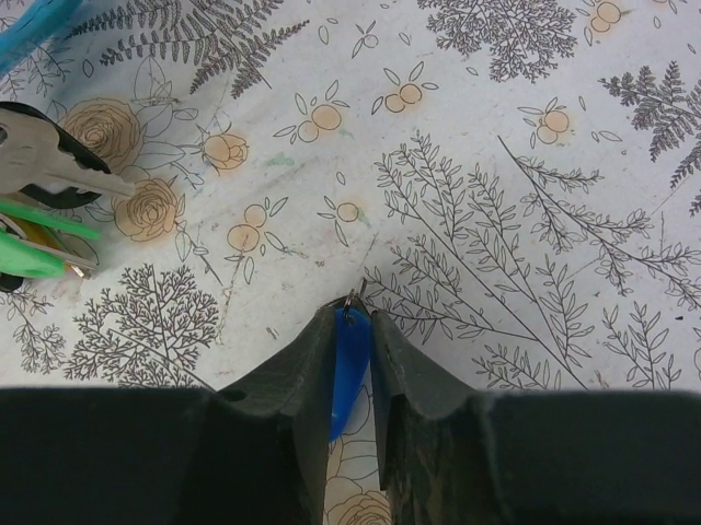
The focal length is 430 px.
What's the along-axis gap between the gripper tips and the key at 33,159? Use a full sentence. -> Looking down the gripper's axis, the fingertips are behind the key at 33,159 by 0.6 in.
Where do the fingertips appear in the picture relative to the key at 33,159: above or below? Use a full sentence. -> The fingertips appear below the key at 33,159 in the picture.
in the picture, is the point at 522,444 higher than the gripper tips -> No.
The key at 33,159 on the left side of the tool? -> Yes
